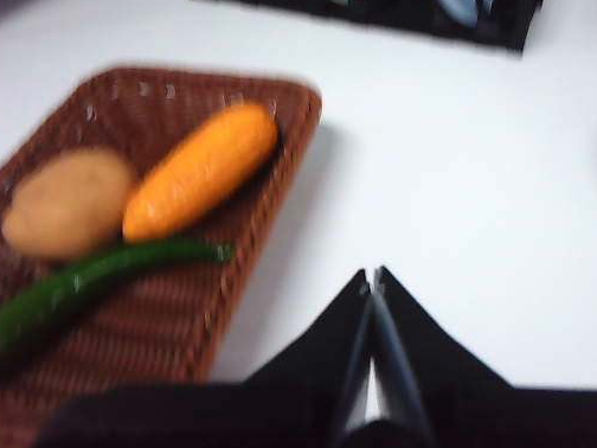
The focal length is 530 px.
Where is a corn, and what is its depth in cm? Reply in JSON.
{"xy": [200, 170], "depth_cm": 34.2}
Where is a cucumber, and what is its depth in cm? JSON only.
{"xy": [81, 289], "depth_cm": 30.2}
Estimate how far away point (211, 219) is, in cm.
37.3
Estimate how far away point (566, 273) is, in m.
0.347
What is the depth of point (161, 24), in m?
0.585
